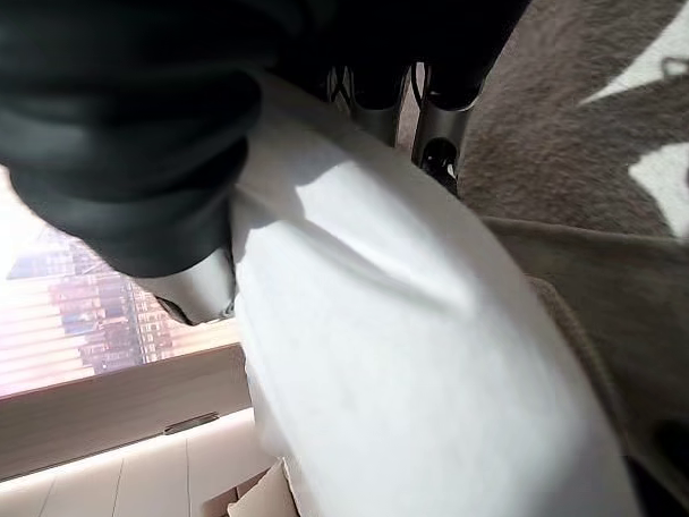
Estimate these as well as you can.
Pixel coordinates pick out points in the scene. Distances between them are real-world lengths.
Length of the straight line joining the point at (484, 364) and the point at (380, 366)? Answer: Roughly 19 millimetres
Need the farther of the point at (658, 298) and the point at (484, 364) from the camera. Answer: The point at (658, 298)
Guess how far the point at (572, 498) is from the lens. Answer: Roughly 65 millimetres
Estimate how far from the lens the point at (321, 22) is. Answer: Roughly 75 millimetres
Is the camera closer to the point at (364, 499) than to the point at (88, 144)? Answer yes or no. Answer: No
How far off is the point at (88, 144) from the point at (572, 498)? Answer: Roughly 98 millimetres
